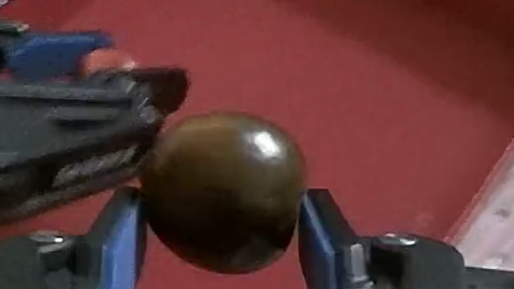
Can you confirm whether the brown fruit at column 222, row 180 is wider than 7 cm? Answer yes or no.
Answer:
No
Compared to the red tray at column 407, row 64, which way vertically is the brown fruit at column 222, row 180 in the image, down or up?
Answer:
Down
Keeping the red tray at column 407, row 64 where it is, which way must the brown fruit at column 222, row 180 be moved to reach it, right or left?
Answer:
Right
